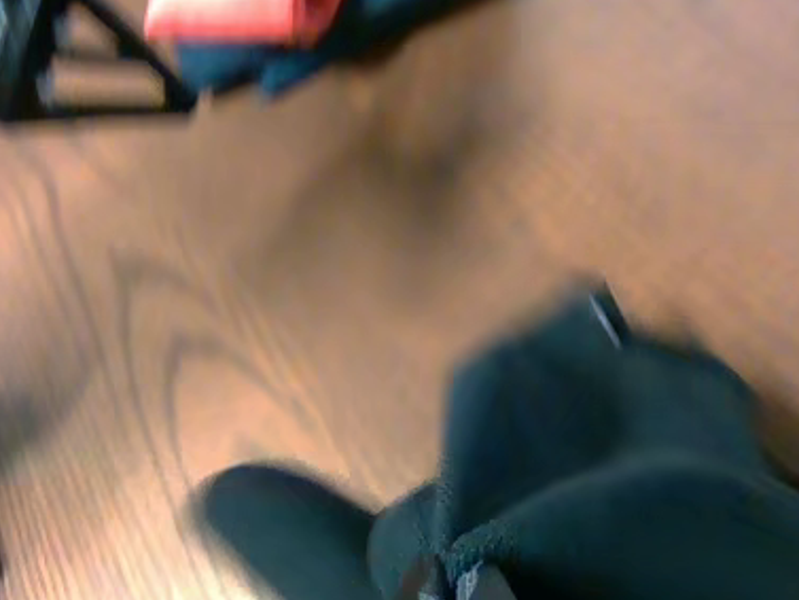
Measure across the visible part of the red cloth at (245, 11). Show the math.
True span ≈ 14.4 cm
Edge pixels: (147, 11), (335, 11)
Span in the image = 335 - 147 = 188 px
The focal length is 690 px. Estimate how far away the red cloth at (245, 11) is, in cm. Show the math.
Depth = focal length * true span / span in the image = 690 * 14.4 / 188 = 52.9 cm
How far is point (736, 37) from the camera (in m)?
0.48
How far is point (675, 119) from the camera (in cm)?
45.7
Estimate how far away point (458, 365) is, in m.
0.40
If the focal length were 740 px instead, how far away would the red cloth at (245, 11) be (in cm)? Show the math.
Depth = focal length * true span / span in the image = 740 * 14.4 / 188 = 56.7 cm
